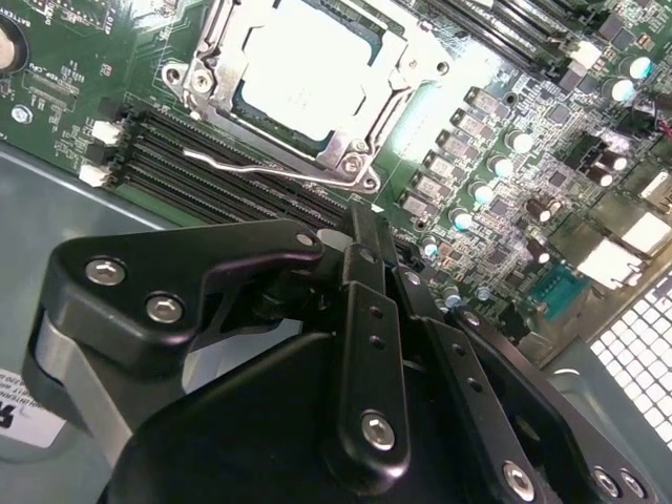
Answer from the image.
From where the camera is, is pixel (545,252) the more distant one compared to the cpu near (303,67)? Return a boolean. true
